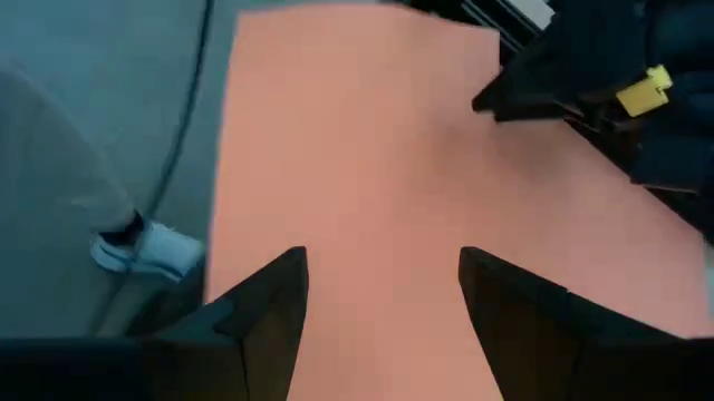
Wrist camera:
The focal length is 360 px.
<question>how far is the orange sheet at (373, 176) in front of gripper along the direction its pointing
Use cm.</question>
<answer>About 12.8 centimetres</answer>
